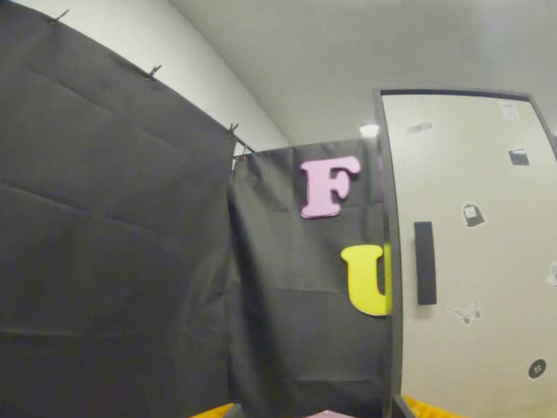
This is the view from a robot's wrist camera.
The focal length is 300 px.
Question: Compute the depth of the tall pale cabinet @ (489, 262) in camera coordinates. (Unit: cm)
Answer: Approximately 42.0 cm.

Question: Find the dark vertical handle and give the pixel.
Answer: (424, 262)

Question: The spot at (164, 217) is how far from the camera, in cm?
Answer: It's 104.9 cm away.

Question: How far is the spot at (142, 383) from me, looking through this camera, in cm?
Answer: About 70.8 cm.

